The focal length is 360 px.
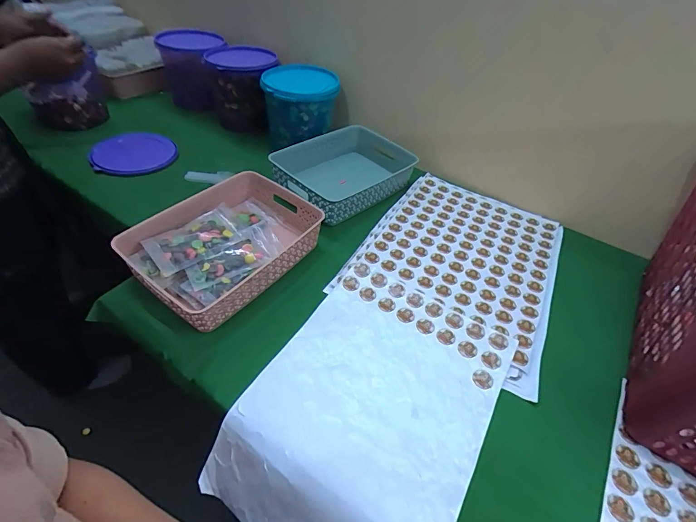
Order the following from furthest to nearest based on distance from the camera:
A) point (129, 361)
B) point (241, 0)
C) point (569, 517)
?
point (129, 361)
point (569, 517)
point (241, 0)

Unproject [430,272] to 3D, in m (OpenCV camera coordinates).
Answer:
(0.168, 0.024, 0.743)

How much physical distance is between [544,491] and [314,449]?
1.009 feet

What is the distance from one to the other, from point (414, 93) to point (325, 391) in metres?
0.965

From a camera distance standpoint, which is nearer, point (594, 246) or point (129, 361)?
point (594, 246)

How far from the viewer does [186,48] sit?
1.126 metres

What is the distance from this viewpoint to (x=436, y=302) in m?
0.678

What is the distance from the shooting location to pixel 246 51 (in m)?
1.149

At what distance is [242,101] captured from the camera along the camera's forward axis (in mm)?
1051

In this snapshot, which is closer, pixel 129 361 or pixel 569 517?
pixel 569 517

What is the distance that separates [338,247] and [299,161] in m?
0.305

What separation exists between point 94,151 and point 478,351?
100.9 centimetres

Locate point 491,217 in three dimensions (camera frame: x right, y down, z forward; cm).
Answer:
(35.9, -10.8, 90.8)

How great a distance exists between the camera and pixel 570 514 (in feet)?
1.505

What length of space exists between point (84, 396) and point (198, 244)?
99.6 cm

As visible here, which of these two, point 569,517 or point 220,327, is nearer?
point 569,517

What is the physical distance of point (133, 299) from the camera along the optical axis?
627mm

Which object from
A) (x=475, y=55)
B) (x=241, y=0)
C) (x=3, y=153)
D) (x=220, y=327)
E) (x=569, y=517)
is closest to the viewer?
(x=241, y=0)

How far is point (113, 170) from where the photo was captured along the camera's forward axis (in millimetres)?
903

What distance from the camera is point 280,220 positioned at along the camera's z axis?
2.617 feet

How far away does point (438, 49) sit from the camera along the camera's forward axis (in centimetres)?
102.2

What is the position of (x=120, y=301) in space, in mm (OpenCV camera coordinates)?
(-387, 69, 620)

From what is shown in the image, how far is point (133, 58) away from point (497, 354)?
1.481 metres
